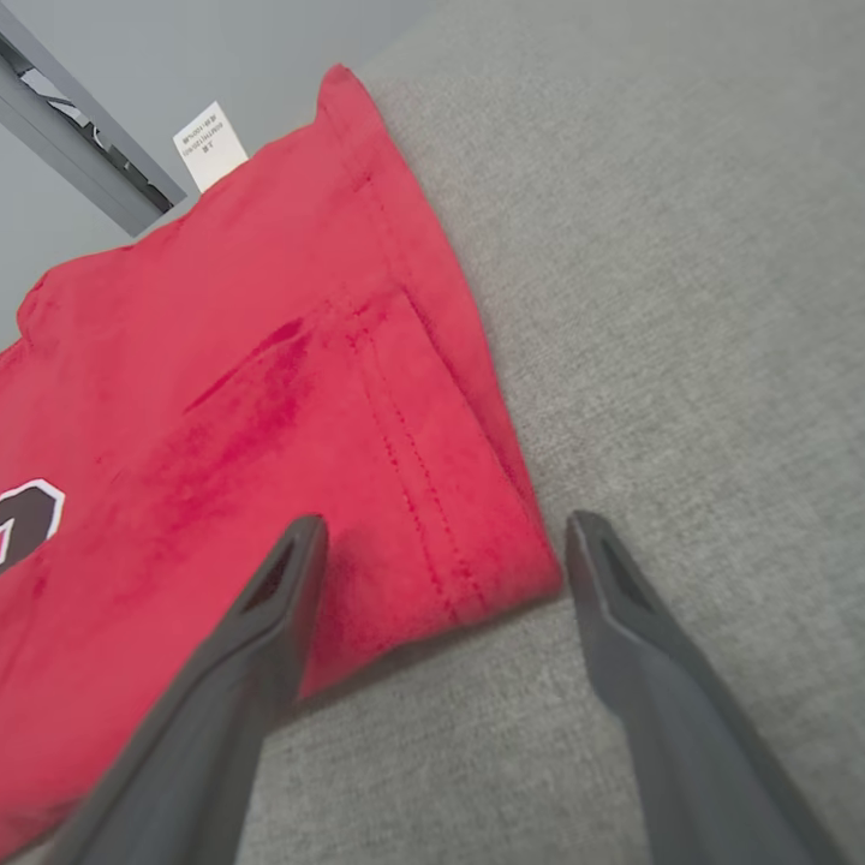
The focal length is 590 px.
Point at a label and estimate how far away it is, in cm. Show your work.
Position in the image: (206, 142)
Endpoints: (193, 120), (225, 174)
Span in the image = sqrt((225 - 193)^2 + (174 - 120)^2) = 63 px
Real span ≈ 2.6 cm
Distance = focal length * real span / span in the image = 590 * 2.6 / 63 = 24.3 cm
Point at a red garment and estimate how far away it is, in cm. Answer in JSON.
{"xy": [243, 382], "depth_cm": 14.3}
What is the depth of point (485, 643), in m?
0.10
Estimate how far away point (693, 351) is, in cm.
10.4
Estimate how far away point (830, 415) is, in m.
0.09
